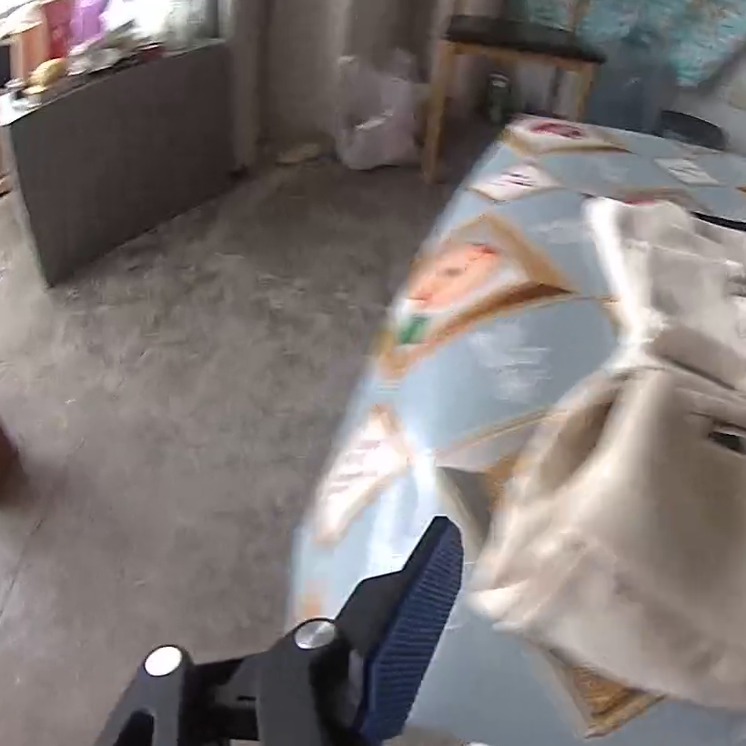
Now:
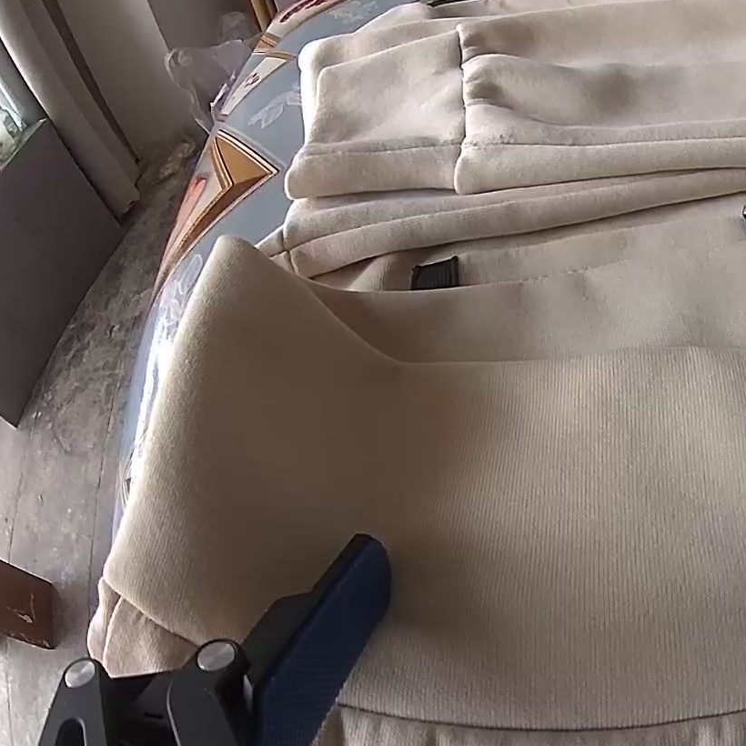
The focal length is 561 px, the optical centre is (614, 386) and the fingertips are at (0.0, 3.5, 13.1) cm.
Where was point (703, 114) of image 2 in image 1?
out of view
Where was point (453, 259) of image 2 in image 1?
[736, 436]
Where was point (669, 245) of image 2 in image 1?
out of view
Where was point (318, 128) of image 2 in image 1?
[650, 296]
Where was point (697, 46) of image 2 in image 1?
out of view
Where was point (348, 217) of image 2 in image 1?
[690, 381]
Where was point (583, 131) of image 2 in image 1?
out of view
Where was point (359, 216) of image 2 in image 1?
[696, 383]
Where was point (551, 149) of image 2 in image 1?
out of view
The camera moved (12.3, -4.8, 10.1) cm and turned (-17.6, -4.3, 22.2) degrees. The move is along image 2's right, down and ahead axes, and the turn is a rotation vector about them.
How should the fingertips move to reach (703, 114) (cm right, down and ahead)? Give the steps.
Match in image 1: out of view, so can't triangulate
Depth: about 19.9 cm
Right of the camera: about 3.5 cm
Down from the camera: about -10.7 cm
Offset = (right, down, depth) - fingertips = (3.5, -10.7, 19.9) - (0.0, 3.5, 13.1) = (3.5, -14.2, 6.8) cm
Between the fingers? no
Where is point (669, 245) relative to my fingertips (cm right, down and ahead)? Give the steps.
Match in image 1: out of view, so can't triangulate
Depth: about 16.6 cm
Right of the camera = (x - centre x) * depth / focal length = (669 - 614) * 16.6 / 561 = 1.6 cm
Down from the camera = (y - centre y) * depth / focal length = (245 - 386) * 16.6 / 561 = -4.2 cm
Offset = (right, down, depth) - fingertips = (1.6, -4.2, 16.6) - (0.0, 3.5, 13.1) = (1.6, -7.7, 3.5) cm
Between the fingers? no
